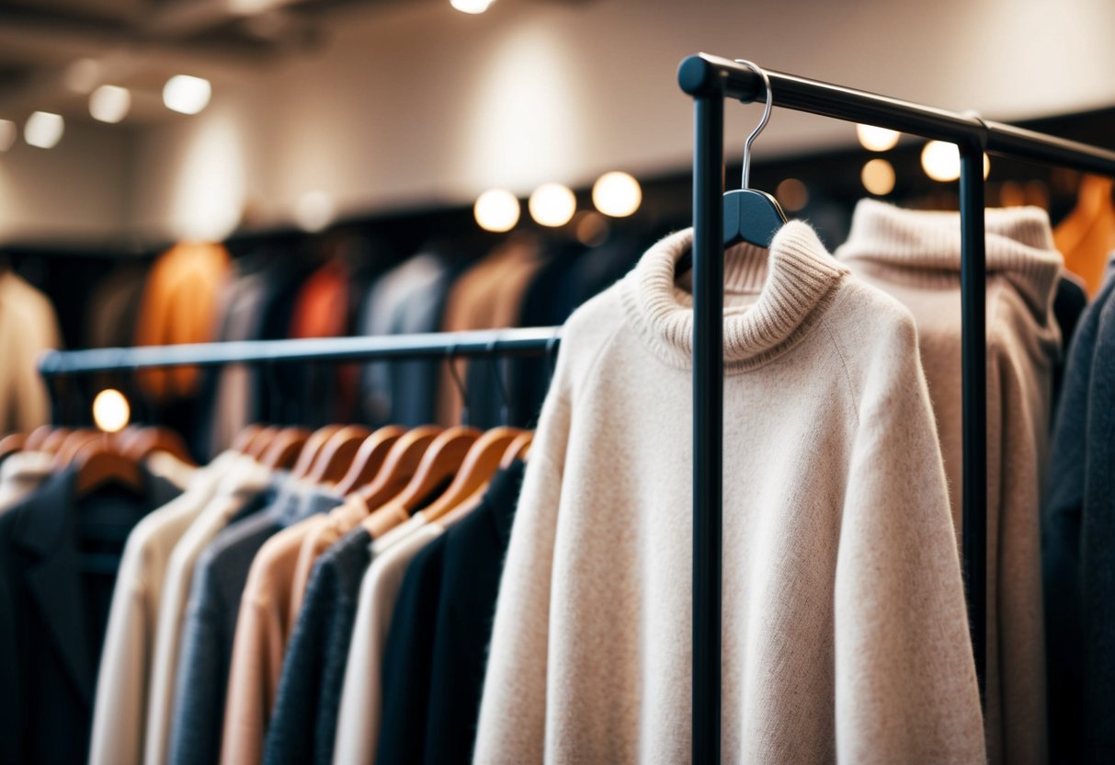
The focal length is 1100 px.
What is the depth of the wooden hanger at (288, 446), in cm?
207.0
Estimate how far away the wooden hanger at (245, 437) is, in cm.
226.8
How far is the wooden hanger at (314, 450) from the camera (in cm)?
197.2
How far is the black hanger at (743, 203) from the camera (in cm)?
115.0
